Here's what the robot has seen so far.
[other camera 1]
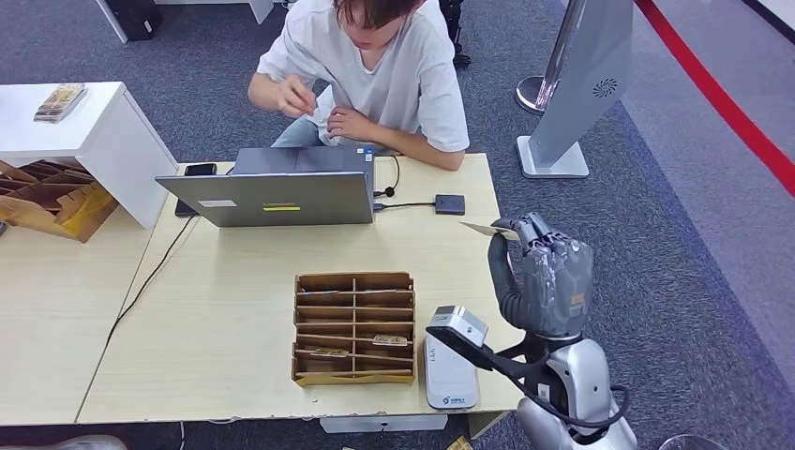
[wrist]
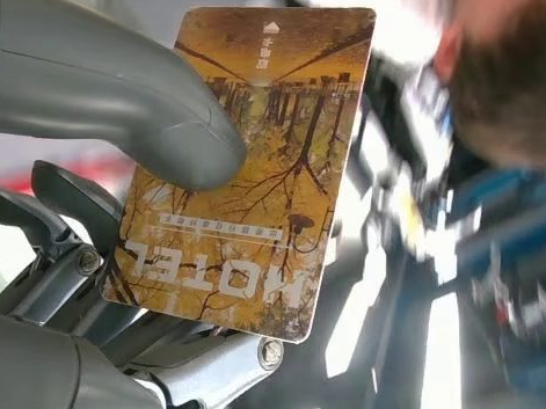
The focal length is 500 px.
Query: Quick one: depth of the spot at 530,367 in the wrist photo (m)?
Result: 2.21 m
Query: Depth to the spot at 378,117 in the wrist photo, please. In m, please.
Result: 1.95 m
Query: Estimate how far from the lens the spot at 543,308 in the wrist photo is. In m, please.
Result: 2.11 m
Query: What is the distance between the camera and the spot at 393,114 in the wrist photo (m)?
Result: 1.96 m
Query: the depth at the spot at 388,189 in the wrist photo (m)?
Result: 1.96 m
